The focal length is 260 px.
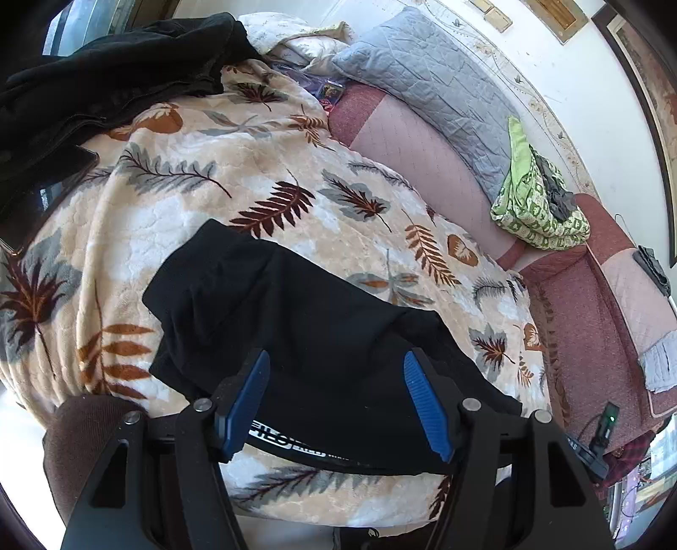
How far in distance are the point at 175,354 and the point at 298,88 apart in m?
0.64

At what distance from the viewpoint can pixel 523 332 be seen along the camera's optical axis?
58.3 centimetres

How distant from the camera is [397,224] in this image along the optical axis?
46.5 cm

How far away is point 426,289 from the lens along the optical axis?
1.327 feet

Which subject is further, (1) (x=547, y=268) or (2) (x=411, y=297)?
(1) (x=547, y=268)

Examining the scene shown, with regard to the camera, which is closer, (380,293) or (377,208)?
(380,293)

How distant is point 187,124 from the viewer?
0.925 ft

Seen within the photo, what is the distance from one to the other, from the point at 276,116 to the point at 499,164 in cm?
58.4

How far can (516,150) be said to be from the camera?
0.54 metres

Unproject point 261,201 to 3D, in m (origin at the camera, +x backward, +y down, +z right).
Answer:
(-0.298, -0.100, -0.092)

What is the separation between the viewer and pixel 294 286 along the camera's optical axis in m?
0.23

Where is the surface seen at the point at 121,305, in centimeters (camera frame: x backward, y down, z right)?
(-15.1, 1.7, -16.9)

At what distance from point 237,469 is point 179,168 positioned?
0.31m

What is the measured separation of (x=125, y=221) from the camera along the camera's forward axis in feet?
0.58

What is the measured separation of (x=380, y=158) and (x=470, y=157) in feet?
0.83

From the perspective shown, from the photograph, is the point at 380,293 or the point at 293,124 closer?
the point at 380,293

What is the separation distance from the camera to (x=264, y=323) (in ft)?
0.67

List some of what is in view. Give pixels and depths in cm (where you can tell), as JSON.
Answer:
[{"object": "green patterned cloth", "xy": [533, 199], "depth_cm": 53.1}, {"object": "pink sofa", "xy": [593, 305]}, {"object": "green light", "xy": [609, 419]}, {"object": "grey quilted pillow", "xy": [432, 81], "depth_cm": 46.7}]
